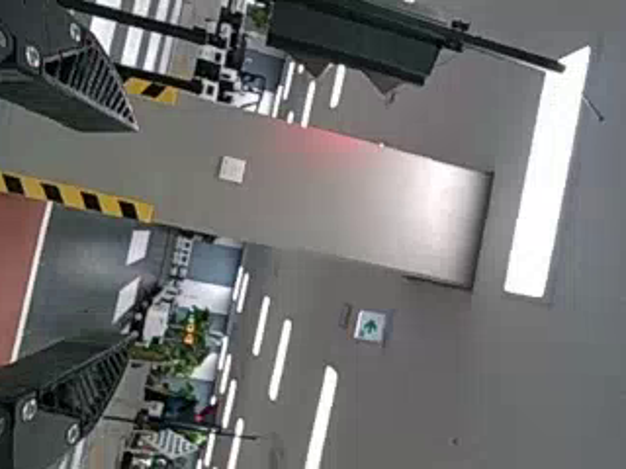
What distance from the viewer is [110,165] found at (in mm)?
2065

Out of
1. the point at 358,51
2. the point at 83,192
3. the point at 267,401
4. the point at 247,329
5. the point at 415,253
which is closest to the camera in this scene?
the point at 358,51

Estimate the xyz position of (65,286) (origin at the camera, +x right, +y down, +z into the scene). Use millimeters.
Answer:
(-2051, 431, 3360)

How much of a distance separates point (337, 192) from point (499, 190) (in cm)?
95.7

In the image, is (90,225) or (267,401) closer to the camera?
(90,225)

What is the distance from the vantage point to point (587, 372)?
5.808 feet

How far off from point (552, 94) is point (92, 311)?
4.454m

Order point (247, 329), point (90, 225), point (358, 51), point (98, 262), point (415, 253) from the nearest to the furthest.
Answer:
point (358, 51) → point (415, 253) → point (90, 225) → point (98, 262) → point (247, 329)

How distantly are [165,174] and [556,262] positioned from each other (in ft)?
6.371

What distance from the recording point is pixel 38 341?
3.011m

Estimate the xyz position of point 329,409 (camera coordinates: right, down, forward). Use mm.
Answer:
(156, 1741, 4222)

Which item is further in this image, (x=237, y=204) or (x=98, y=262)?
(x=98, y=262)

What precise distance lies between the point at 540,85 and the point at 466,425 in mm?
1906

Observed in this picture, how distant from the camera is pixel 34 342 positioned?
2.935 m

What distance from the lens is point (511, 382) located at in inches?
84.02

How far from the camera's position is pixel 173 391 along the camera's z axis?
7.504 metres

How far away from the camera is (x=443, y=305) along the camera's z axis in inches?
110.56

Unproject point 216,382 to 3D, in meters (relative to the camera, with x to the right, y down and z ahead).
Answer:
(-1.824, 2.769, 7.818)

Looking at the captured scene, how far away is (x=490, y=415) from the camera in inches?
87.77

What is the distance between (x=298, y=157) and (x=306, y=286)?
147.24 inches

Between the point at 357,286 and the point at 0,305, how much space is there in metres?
2.930

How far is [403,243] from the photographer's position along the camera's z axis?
8.081 feet

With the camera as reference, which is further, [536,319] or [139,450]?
[139,450]
